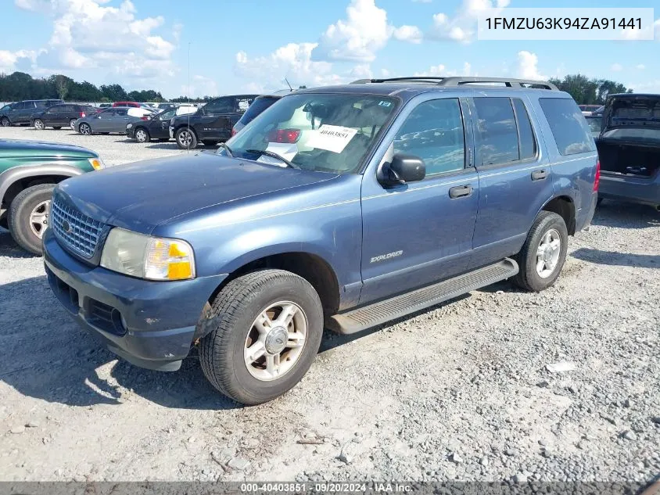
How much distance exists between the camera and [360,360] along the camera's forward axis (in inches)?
160

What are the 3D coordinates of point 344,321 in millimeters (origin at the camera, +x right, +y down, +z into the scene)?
(96, 486, 3791)

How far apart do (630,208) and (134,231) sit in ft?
30.1

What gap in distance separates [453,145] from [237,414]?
2.50 meters

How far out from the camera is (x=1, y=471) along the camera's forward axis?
2810mm

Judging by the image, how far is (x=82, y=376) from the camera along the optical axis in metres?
3.75

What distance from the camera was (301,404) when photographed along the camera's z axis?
352 centimetres

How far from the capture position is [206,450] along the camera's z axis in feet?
9.95

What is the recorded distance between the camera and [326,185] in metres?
3.56

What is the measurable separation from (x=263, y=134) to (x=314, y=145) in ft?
2.13

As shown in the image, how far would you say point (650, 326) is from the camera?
4.73 metres

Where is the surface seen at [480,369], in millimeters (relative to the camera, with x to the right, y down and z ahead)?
(1045, 847, 3976)

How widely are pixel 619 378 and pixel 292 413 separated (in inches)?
87.4

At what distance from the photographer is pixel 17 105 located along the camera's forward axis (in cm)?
3273

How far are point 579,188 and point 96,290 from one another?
4505mm

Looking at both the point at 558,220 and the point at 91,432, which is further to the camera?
the point at 558,220

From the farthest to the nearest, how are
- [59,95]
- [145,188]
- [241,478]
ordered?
[59,95], [145,188], [241,478]

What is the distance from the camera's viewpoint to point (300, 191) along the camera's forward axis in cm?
345

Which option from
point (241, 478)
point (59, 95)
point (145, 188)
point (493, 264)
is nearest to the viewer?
point (241, 478)

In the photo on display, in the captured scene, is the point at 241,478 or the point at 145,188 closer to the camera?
the point at 241,478

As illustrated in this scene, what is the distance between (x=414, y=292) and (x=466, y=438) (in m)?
1.35

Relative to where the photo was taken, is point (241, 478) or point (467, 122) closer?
point (241, 478)

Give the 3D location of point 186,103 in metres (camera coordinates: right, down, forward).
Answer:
(-5.90, -5.92, 23.57)
